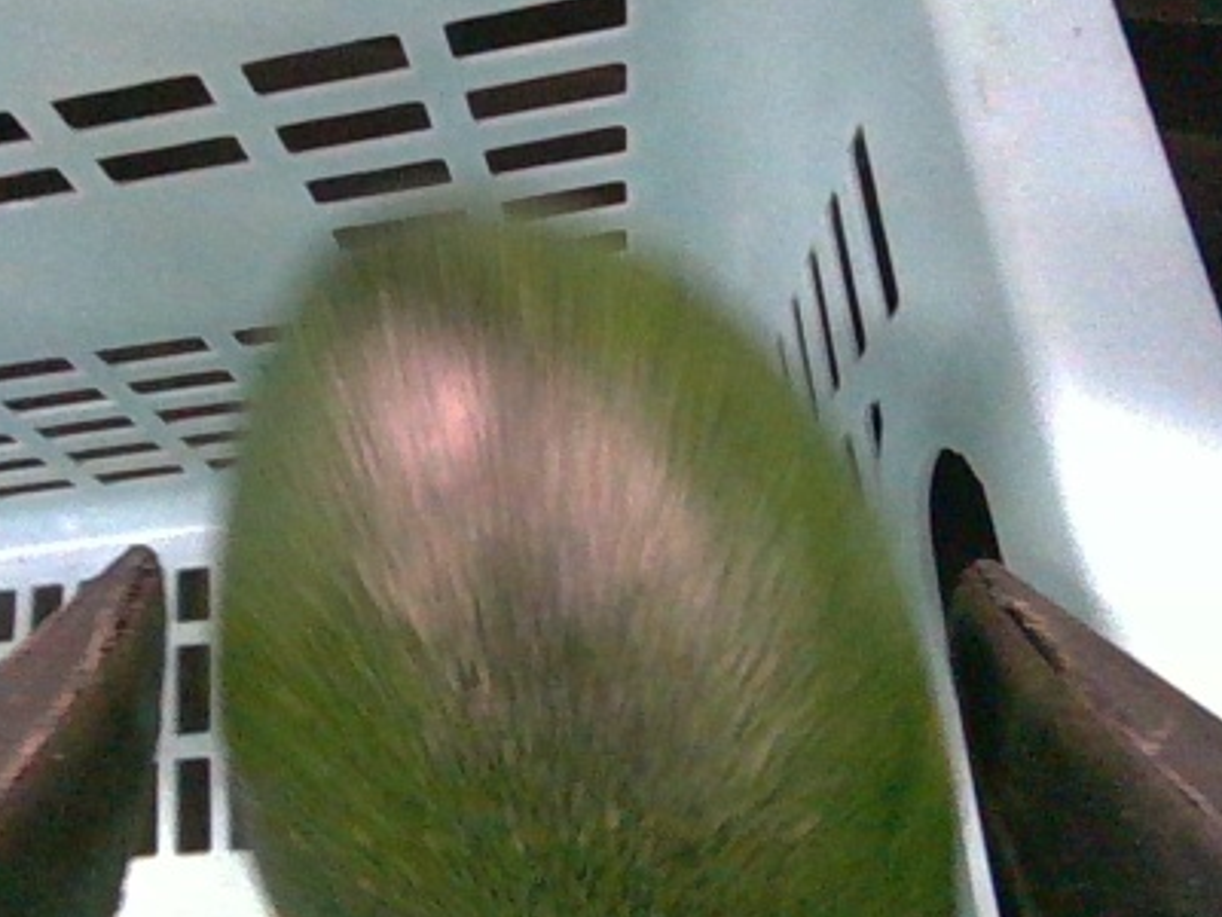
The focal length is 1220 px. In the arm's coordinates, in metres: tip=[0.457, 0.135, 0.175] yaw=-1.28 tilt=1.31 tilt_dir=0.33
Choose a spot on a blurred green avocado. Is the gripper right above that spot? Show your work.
Blurred green avocado: at (569, 652)
Spot straight below the gripper: (546, 599)
Error right in the image ≈ 0.002 m
Error up in the image ≈ -0.008 m
Image right, in the arm's axes = (cos(yaw), sin(yaw)) = (cos(-1.28), sin(-1.28)) = (0.287, -0.958)
Image up, in the arm's axes = (-sin(yaw), cos(yaw)) = (0.958, 0.287)
Move = error right * image right + error up * image up = 0.002 * (0.287, -0.958) + (-0.008) * (0.958, 0.287) = (-0.007, -0.004) m
Target = tip + move = (0.457, 0.135) + (-0.007, -0.004) = (0.450, 0.131) m
Length of the move = sqrt((-0.007)^2 + (-0.004)^2) = 0.008 m
Lined up (within 0.02 m)? 0.008 < 0.02, so yes
